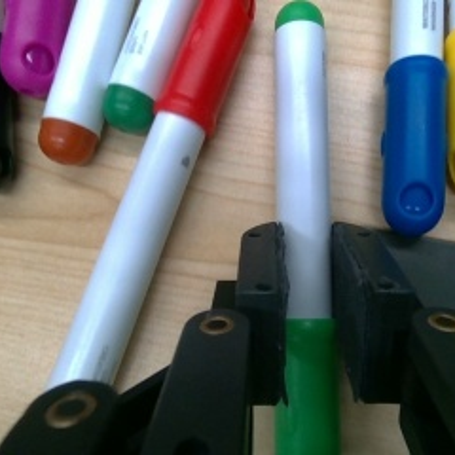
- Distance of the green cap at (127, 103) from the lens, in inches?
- The depth is 4.3 in.
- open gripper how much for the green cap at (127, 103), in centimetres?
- I'd say 1.3 cm.
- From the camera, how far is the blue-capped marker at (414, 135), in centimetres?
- It's roughly 10.6 cm from the lens.
